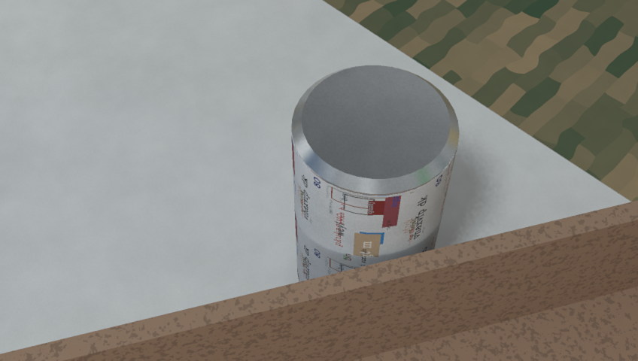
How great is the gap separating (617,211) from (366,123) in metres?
0.119

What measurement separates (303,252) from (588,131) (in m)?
1.139

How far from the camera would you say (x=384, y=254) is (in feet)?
1.088

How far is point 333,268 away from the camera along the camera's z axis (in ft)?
1.141

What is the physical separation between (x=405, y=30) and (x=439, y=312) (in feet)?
4.049

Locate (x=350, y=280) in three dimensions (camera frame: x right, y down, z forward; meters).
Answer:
(0.013, 0.041, 0.323)

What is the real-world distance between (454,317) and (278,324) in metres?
0.090

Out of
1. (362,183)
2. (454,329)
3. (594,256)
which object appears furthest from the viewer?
(454,329)

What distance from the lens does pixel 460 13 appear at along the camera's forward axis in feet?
5.141

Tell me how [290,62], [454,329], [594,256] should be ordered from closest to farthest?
[594,256], [454,329], [290,62]

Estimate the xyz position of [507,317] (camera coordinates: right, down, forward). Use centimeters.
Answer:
(9.2, 6.7, 38.9)

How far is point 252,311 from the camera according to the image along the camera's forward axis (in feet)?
1.033

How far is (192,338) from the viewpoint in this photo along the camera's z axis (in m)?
0.317

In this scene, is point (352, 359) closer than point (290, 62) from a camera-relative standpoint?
Yes

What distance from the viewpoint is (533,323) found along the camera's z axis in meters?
0.390

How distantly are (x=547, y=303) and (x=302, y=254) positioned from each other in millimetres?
123

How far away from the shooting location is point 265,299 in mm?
318

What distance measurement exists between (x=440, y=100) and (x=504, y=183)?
0.466 feet

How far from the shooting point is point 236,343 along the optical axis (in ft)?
1.086

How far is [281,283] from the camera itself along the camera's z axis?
40.7cm

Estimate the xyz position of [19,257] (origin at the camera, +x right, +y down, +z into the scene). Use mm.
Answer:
(-156, 40, 416)

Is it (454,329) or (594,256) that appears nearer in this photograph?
(594,256)
